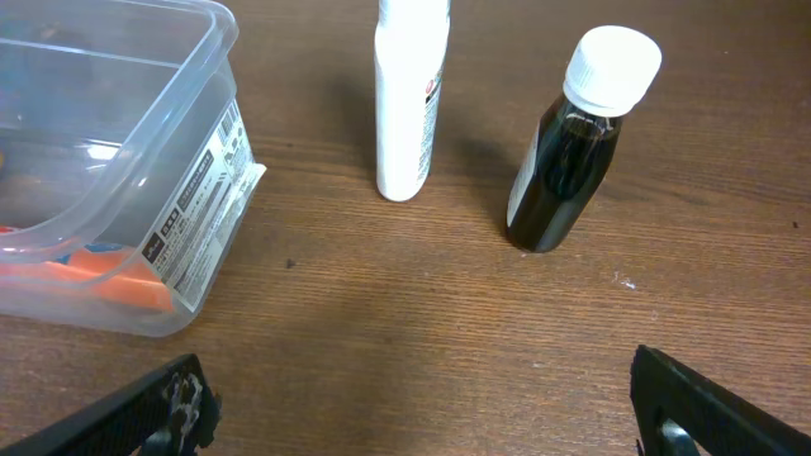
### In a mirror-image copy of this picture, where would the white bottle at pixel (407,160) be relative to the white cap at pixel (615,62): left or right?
Right

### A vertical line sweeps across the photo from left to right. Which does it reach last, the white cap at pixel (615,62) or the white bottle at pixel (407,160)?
The white cap

